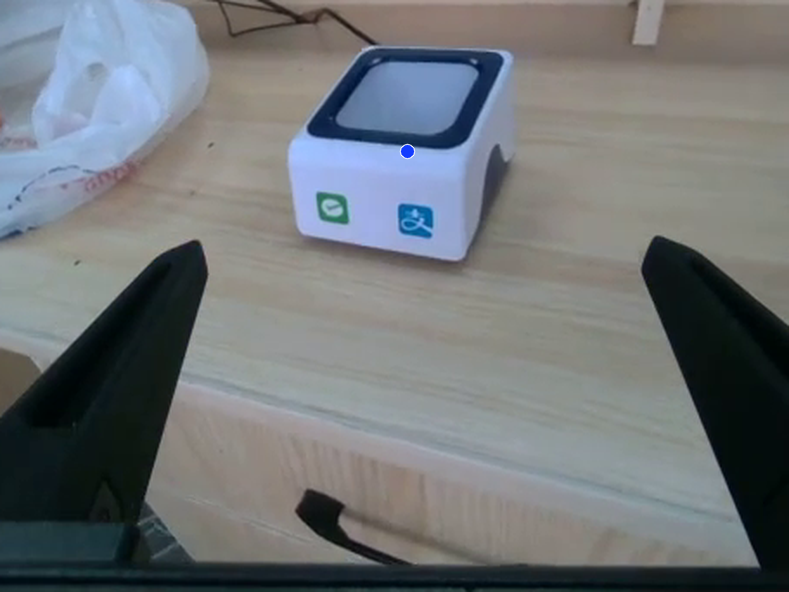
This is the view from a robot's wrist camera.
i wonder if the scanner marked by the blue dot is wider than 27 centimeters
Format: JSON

{"answer": false}

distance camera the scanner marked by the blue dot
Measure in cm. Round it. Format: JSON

{"answer_cm": 27}

